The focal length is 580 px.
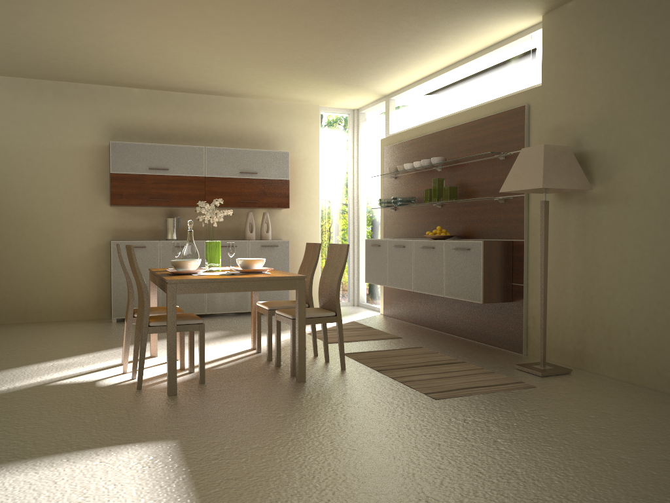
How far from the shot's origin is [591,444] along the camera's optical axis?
3027mm

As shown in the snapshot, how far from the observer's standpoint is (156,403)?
12.3ft

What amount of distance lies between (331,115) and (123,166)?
3148 mm

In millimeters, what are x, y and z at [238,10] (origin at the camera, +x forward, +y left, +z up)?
(4924, 819, 2046)

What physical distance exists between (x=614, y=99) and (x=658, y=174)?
71 cm

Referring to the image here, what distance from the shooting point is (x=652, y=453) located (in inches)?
114

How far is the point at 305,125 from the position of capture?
8.46m

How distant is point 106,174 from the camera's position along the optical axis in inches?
293

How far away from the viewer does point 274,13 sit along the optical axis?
197 inches

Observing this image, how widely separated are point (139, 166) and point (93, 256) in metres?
1.31

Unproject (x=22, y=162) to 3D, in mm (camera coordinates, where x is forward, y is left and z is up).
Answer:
(7082, 3813, 1090)

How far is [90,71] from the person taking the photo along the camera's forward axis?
6.76 metres

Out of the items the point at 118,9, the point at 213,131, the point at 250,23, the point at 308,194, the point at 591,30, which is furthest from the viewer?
the point at 308,194

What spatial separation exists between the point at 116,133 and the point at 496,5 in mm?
4956

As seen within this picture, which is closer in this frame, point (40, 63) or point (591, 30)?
point (591, 30)

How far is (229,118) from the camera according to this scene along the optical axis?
8.03m

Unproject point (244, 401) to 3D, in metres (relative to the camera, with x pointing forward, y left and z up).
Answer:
(3.81, 0.60, -0.98)

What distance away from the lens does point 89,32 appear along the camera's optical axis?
5464mm

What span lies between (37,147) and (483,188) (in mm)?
5355

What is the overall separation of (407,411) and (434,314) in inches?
123

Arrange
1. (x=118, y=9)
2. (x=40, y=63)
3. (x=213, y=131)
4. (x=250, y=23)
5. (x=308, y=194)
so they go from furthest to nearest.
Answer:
1. (x=308, y=194)
2. (x=213, y=131)
3. (x=40, y=63)
4. (x=250, y=23)
5. (x=118, y=9)

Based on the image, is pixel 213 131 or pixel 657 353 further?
pixel 213 131
